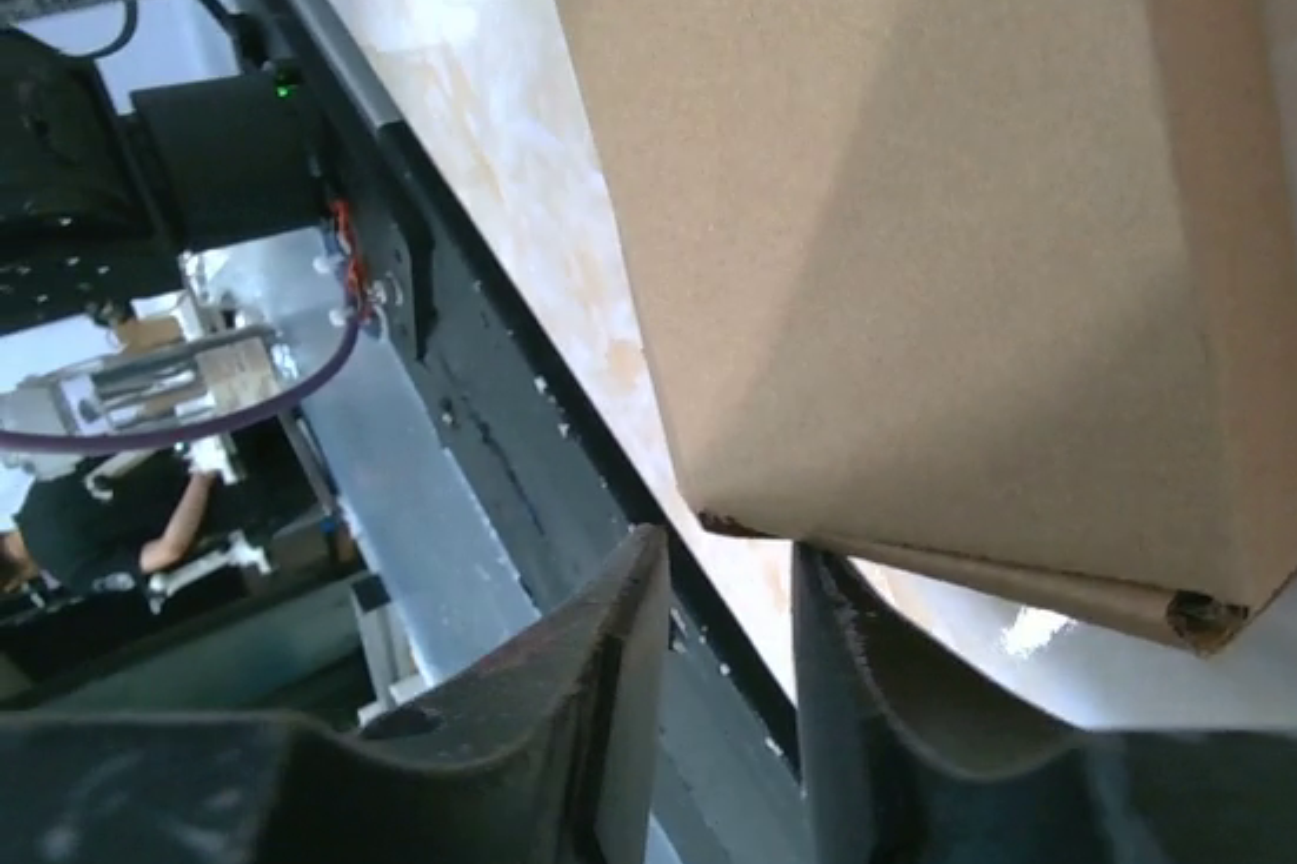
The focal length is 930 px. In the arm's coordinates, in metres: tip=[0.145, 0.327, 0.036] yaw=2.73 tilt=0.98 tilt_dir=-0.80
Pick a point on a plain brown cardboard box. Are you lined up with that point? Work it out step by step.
Plain brown cardboard box: pixel (928, 102)
Going straight down, the gripper lands at: (730, 542)
Error right in the picture ≈ 0.034 m
Error up in the picture ≈ 0.076 m
Picture right, in the arm's axes = (cos(yaw), sin(yaw)) = (cos(2.73), sin(2.73)) = (-0.916, 0.400)
Picture up, in the arm's axes = (-sin(yaw), cos(yaw)) = (-0.400, -0.916)
Move = error right × picture right + error up × picture up = 0.034 × (-0.916, 0.400) + 0.076 × (-0.400, -0.916) = (-0.062, -0.056) m
Target = tip + move = (0.145, 0.327) + (-0.062, -0.056) = (0.083, 0.271) m
Distance to move = √((-0.062)² + (-0.056)²) = 0.084 m
Lined up (within 0.02 m)? 0.084 ≥ 0.02, so no
